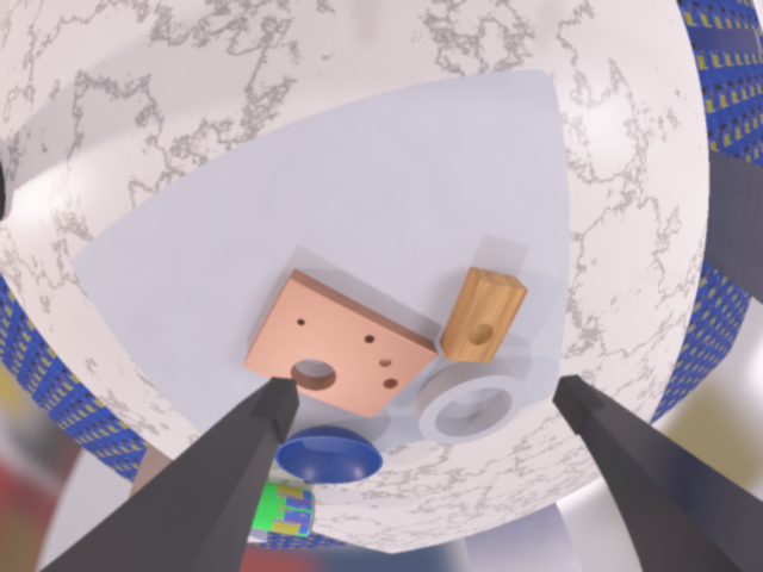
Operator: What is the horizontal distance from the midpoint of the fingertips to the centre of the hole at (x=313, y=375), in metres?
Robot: 0.11
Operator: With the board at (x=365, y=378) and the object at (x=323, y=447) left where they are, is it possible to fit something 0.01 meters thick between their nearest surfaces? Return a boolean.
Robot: true
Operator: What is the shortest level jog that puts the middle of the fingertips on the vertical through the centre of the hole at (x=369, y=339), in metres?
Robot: 0.06
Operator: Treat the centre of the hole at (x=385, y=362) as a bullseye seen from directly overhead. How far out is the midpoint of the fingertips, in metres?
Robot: 0.08
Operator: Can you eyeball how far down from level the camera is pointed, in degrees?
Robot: 60
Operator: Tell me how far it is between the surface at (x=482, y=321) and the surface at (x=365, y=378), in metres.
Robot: 0.10
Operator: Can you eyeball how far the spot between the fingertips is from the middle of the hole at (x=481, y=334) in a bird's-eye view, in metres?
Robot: 0.08
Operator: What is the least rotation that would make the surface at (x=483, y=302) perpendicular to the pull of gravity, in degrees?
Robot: 0
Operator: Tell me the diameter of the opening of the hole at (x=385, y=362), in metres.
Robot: 0.01
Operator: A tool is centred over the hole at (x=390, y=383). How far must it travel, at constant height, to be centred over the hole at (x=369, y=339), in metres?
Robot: 0.05
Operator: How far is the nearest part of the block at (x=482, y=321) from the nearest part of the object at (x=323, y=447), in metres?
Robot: 0.11
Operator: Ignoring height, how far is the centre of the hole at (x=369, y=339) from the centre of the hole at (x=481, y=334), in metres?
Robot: 0.08
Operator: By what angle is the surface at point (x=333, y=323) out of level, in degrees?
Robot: 0
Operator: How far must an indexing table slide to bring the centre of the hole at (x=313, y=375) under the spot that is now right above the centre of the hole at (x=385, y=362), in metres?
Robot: 0.06
